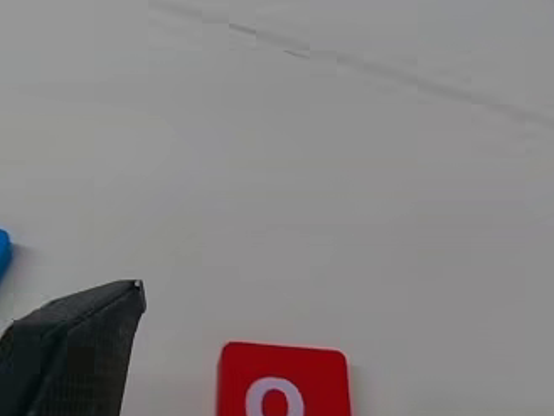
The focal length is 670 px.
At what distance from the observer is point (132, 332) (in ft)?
0.34

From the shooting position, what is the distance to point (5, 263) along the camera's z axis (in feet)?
0.58

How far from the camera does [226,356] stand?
162 mm

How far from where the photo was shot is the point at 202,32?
27.2 cm

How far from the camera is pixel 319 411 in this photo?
159 millimetres

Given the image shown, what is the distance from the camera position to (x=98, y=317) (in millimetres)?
85

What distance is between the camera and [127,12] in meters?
0.27

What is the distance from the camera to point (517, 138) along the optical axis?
0.28 m

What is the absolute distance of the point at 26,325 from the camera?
0.251ft
